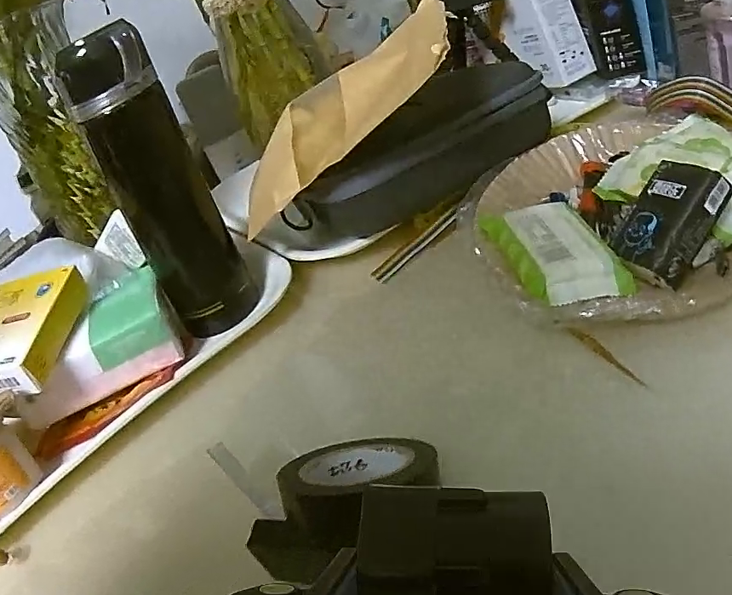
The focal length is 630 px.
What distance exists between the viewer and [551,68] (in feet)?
2.00

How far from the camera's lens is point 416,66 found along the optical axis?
40.2 cm

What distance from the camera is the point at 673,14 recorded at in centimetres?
51.2

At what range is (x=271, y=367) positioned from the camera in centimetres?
42.6

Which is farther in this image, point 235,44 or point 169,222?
point 235,44

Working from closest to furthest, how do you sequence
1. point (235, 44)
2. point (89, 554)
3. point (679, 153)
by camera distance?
point (89, 554) < point (679, 153) < point (235, 44)

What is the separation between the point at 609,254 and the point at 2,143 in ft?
3.08

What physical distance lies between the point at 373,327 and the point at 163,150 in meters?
0.19

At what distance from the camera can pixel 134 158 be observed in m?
0.41

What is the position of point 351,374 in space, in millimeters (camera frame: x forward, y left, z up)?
(390, 9, -47)

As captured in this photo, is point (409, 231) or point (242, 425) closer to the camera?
point (242, 425)

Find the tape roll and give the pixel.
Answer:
(363, 473)

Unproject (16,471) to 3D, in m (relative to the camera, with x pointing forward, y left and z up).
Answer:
(0.374, 0.241, -0.105)

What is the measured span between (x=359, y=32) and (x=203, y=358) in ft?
1.38

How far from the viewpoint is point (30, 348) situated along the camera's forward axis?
1.260ft

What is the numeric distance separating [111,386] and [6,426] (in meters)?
0.08

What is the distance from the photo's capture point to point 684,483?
246mm

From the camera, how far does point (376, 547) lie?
0.372 ft
